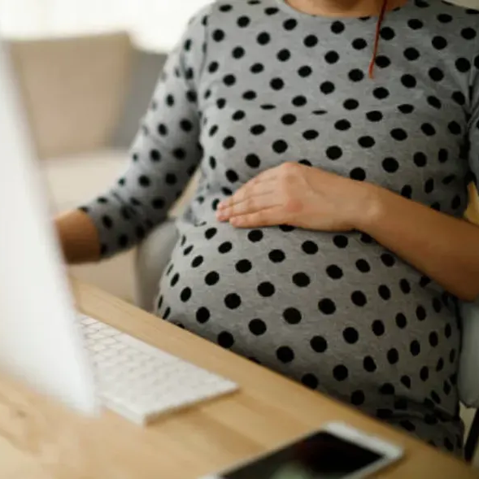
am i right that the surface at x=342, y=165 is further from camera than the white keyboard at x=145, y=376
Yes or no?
yes
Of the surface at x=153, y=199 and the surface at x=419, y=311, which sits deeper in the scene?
the surface at x=153, y=199
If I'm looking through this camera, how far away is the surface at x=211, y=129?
1.58m
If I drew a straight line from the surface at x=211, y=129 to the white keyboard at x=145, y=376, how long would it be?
0.53m
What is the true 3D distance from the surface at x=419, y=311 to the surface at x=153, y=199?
0.44m
